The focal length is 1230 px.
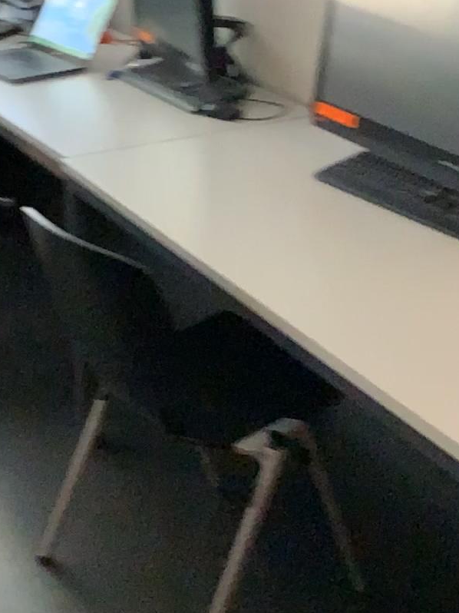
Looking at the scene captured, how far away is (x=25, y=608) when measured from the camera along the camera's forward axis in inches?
96.4

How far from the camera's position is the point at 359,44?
2462mm

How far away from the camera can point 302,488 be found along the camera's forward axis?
278 cm

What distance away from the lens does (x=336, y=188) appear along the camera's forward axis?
8.28ft

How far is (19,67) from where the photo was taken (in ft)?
11.5

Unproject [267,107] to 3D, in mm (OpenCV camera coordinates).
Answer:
(97, -506, 3103)

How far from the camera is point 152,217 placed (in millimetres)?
2392

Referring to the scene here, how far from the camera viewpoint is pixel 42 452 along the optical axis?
2.99m

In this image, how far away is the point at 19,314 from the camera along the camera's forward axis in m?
3.64

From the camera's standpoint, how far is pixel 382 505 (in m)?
2.77
